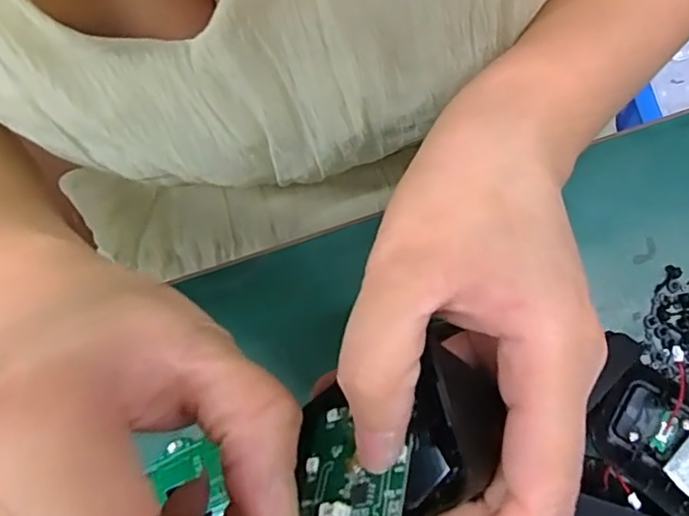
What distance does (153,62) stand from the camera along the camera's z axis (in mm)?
178

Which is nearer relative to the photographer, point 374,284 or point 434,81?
point 374,284

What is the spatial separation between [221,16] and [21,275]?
0.318 feet

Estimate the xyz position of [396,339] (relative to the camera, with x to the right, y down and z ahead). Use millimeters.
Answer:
(14, 19, 144)

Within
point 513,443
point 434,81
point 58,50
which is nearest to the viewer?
point 513,443

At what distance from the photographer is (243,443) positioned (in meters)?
0.15

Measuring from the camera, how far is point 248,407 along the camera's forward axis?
158 mm

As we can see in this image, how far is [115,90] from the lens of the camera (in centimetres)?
18.4

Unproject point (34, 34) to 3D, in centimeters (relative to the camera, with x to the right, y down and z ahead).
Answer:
(-8.3, -6.3, 16.9)

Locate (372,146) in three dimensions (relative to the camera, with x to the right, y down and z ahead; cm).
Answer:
(1.2, -4.5, 22.8)

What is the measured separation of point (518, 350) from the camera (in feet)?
0.44

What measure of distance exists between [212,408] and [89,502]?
0.04 m

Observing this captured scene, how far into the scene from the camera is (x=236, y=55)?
0.567 feet

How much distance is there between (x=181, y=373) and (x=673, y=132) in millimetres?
266

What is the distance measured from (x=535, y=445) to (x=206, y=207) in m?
0.26

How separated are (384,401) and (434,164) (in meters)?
0.06

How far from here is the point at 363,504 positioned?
15.7cm

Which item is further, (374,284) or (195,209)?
(195,209)

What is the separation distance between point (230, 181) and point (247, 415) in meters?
0.10

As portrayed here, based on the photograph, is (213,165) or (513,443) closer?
(513,443)

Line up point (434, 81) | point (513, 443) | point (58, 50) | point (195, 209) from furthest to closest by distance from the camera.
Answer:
point (195, 209), point (434, 81), point (58, 50), point (513, 443)

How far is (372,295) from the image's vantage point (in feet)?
0.49

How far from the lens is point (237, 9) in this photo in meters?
0.16
